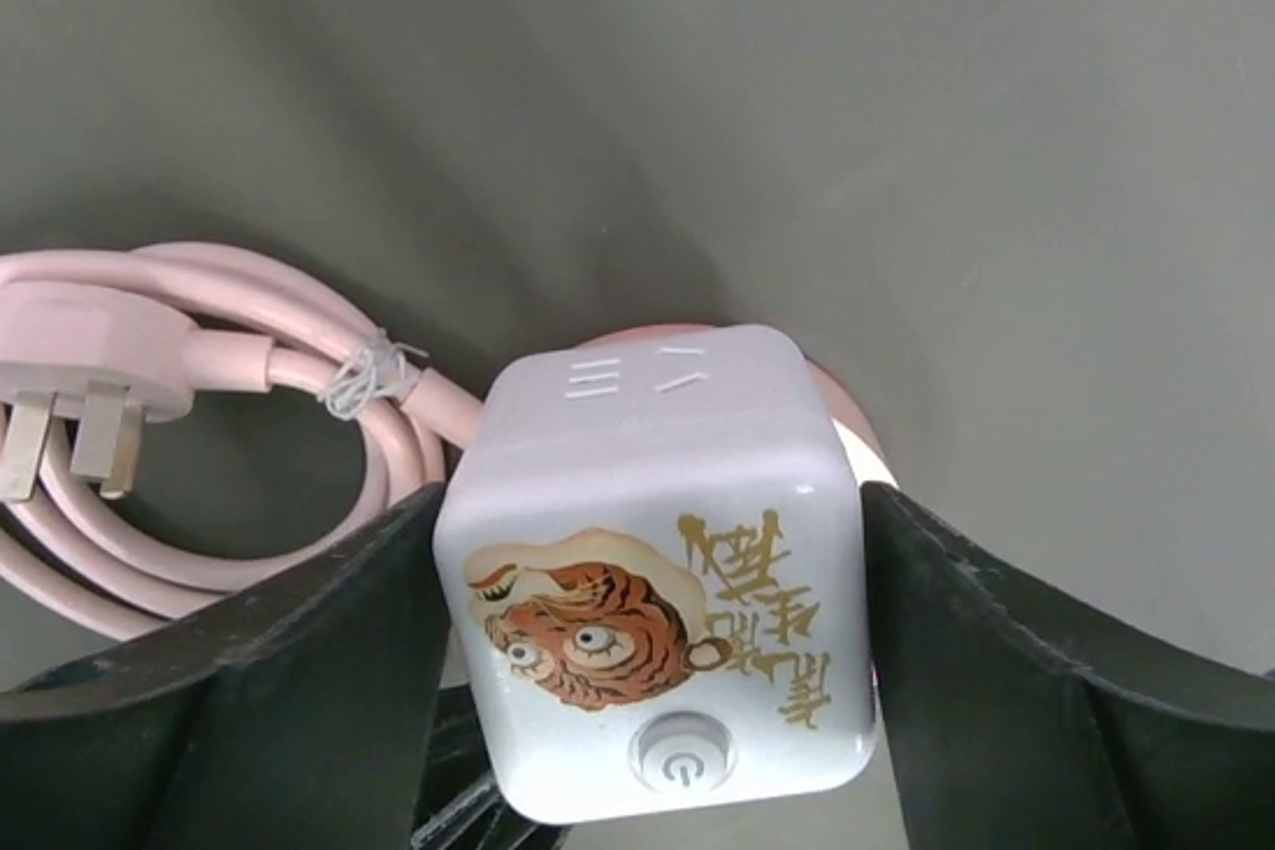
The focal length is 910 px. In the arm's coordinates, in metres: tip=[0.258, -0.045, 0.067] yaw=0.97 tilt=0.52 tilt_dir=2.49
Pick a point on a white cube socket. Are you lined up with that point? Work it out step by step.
White cube socket: at (646, 544)
Where the gripper would land: (654, 377)
Offset right in the picture ≈ -0.001 m
Offset up in the picture ≈ 0.010 m, after correcting for the viewing angle (in raw pixels, the point is below the landing spot)
Picture right, in the arm's axes = (cos(yaw), sin(yaw)) = (cos(0.97), sin(0.97)) = (0.565, 0.825)
Picture up, in the arm's axes = (-sin(yaw), cos(yaw)) = (-0.825, 0.565)
Move = offset right × picture right + offset up × picture up = -0.001 × (0.565, 0.825) + 0.010 × (-0.825, 0.565) = (-0.009, 0.005) m
New position = tip + move = (0.258, -0.045) + (-0.009, 0.005) = (0.249, -0.040) m
Length of the move = √((-0.009)² + 0.005²) = 0.010 m
Lined up (within 0.02 m)? 0.010 < 0.02, so yes
